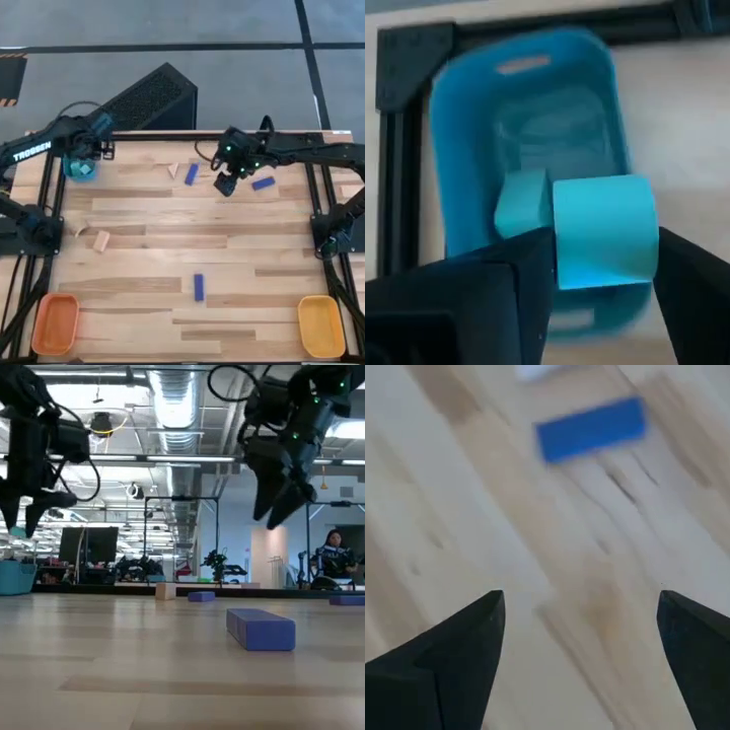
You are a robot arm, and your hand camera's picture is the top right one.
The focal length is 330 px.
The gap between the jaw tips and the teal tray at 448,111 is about 5.5 in.
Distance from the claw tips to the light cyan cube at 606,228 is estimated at 0.6 in.
